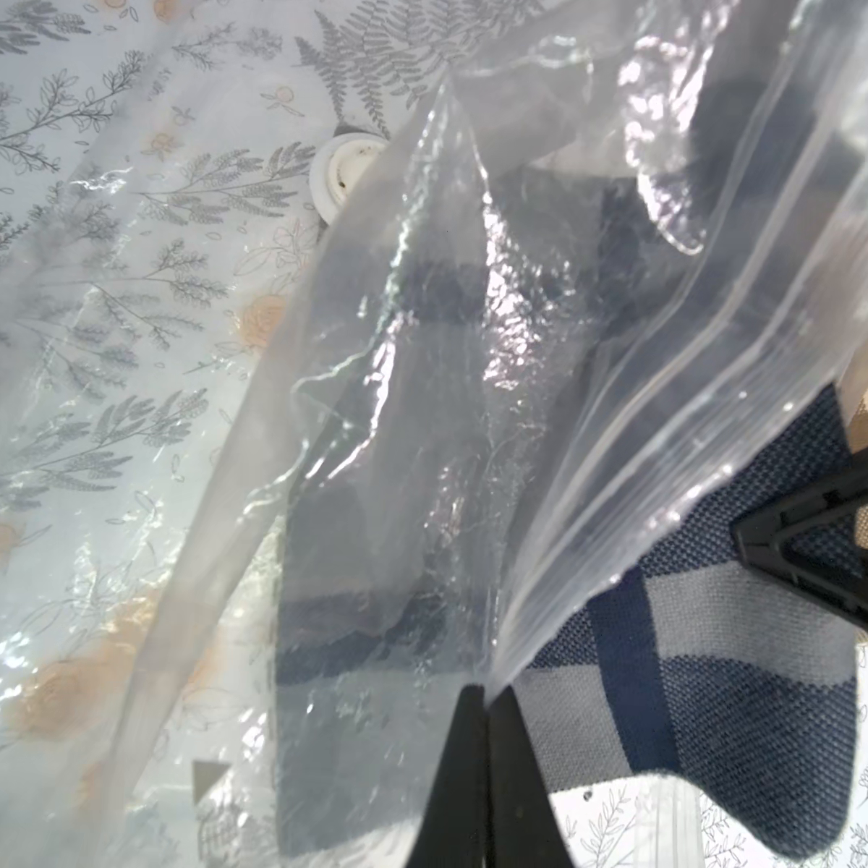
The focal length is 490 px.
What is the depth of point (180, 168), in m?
0.243
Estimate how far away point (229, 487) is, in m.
0.230
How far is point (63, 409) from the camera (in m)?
0.220
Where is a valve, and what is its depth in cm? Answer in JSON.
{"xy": [341, 176], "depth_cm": 25.4}
